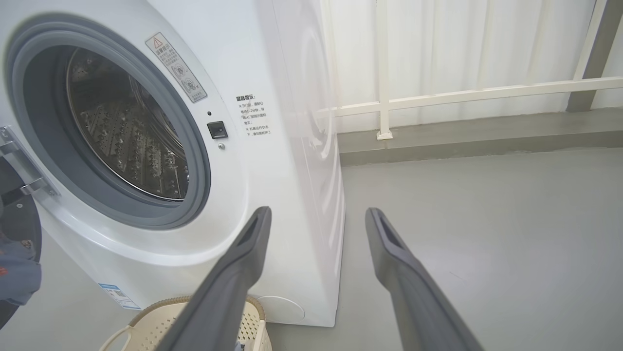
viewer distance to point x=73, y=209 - 44.5 centimeters
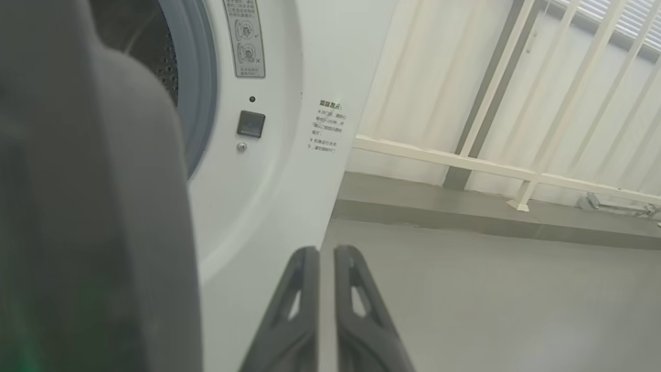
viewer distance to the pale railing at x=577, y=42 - 144.9 centimeters
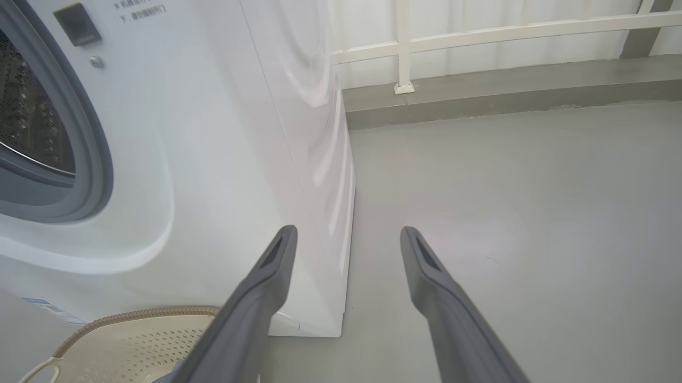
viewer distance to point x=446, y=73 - 102.4 centimeters
